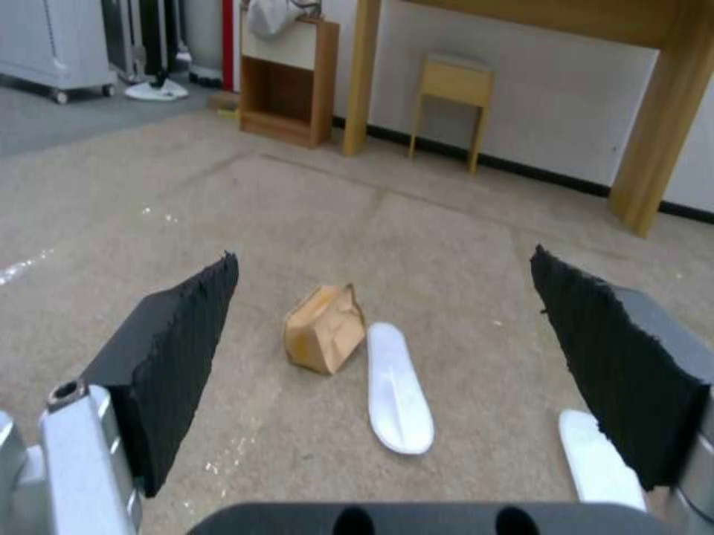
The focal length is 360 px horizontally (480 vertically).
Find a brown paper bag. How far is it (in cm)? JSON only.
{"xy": [324, 338], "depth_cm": 66.3}
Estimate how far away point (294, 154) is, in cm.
165.5
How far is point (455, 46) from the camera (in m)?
1.916
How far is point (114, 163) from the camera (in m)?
1.270
